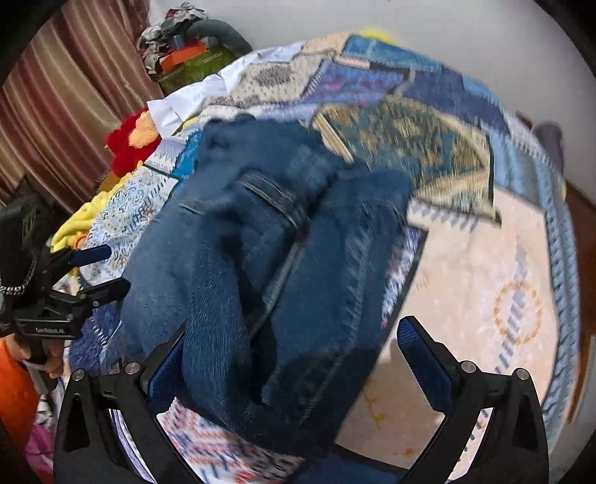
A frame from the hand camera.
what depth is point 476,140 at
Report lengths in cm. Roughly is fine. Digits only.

21

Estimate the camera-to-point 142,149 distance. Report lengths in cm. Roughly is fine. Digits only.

47

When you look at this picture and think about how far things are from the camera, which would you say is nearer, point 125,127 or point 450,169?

point 450,169

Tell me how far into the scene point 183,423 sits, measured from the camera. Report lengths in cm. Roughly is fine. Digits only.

13

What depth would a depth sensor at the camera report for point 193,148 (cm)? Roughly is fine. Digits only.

37

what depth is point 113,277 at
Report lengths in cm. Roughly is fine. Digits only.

31

